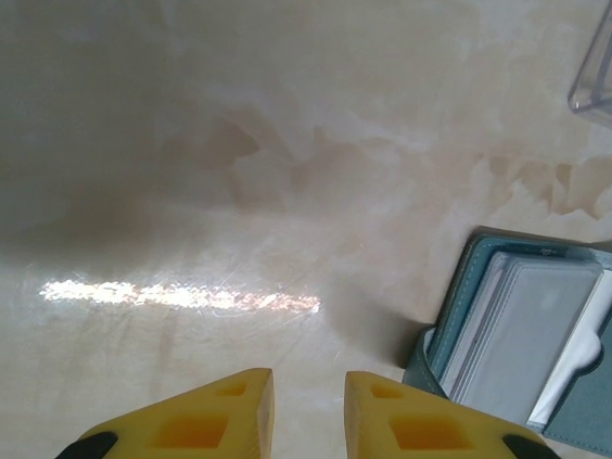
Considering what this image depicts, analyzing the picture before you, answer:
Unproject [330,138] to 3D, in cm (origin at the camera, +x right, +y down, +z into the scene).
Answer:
(0.7, -2.6, 12.2)

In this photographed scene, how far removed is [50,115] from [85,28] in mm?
20

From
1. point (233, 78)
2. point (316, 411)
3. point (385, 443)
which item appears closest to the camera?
point (385, 443)

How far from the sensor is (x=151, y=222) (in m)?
0.111

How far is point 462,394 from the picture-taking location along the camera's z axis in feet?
0.582

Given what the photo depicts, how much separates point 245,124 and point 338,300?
68mm

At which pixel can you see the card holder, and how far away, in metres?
(607, 405), 0.214 metres

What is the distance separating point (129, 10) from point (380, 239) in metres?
0.096

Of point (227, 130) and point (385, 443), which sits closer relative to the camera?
point (385, 443)

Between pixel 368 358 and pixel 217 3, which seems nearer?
pixel 217 3

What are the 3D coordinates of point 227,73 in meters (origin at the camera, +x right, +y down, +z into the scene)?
(-0.019, -0.038, 0.105)

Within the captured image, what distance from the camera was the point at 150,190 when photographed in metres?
0.108

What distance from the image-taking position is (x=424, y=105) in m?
0.131

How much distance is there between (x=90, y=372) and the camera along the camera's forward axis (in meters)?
0.120

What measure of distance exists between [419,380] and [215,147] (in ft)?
0.347

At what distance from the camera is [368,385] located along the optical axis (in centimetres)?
8.1

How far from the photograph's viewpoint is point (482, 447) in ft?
0.199

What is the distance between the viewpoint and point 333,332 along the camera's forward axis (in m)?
0.151
